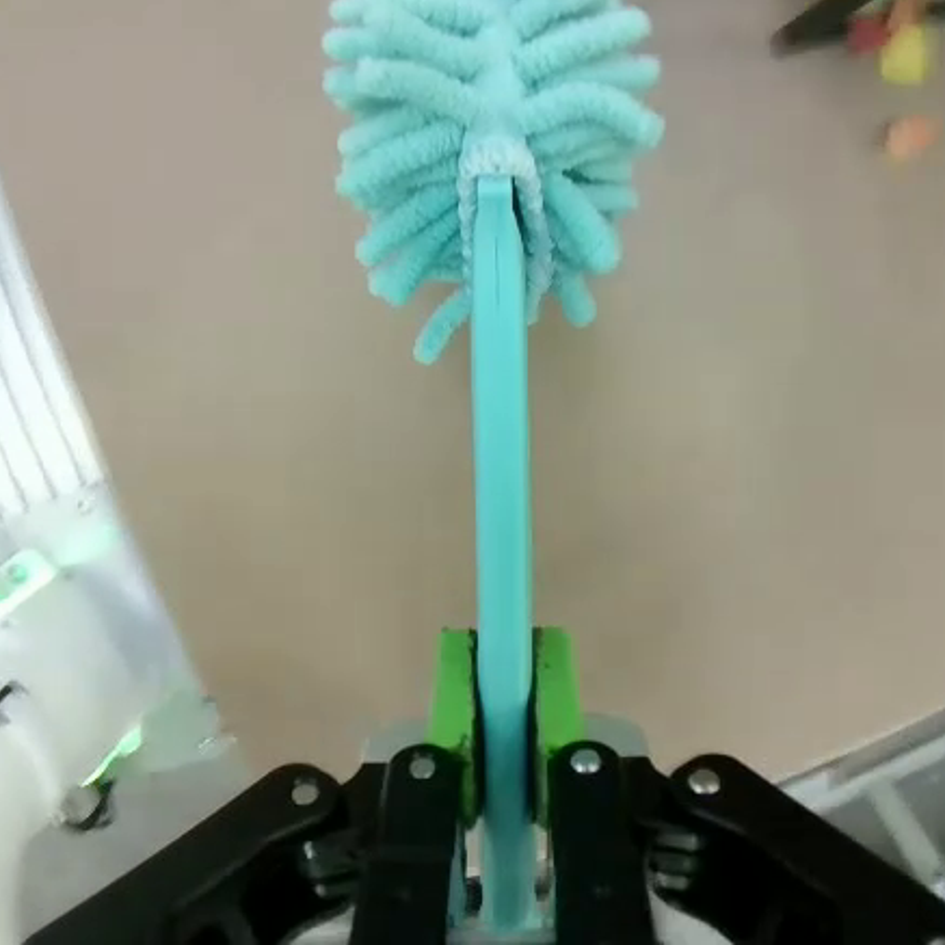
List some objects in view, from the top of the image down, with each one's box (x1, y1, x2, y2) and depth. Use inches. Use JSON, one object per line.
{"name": "red block", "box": [848, 15, 891, 54], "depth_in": 12.2}
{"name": "yellow block", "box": [878, 26, 932, 86], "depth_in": 12.3}
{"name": "orange block", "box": [882, 115, 941, 162], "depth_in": 12.9}

